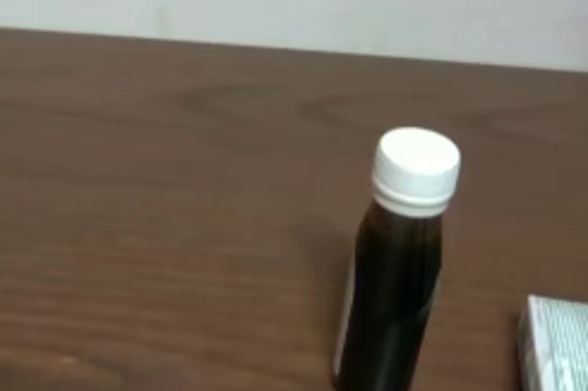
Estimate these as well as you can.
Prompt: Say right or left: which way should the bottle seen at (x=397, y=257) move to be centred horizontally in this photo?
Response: left

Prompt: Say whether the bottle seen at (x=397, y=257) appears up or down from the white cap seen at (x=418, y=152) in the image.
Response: down

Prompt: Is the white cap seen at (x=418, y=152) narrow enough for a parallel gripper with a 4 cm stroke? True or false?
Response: true

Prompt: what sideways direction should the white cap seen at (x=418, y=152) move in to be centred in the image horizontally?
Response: left

